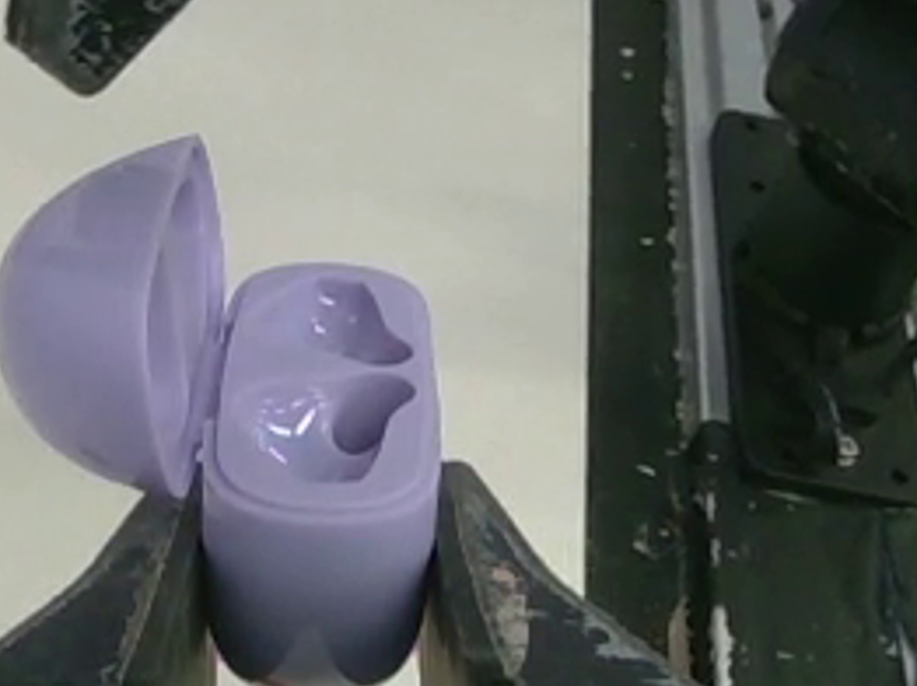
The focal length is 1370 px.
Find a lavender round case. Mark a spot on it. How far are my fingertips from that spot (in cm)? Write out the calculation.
Where the fingertips would meet: pixel (318, 489), depth ≈ 14.9 cm
Lavender round case: pixel (292, 404), depth ≈ 11.8 cm
Forward = object depth - fingertip depth = 11.8 - 14.9 = -3.1 cm
Right of the fingertips ≈ -0.2 cm
Down from the fingertips ≈ -1.1 cm
Total distance = √(forward² + right² + down²) = √((-3.1)² + (-0.2)² + (-1.1)²) = 3.3 cm
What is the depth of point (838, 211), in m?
0.477
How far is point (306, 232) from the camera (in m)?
0.522
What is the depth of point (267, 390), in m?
0.119
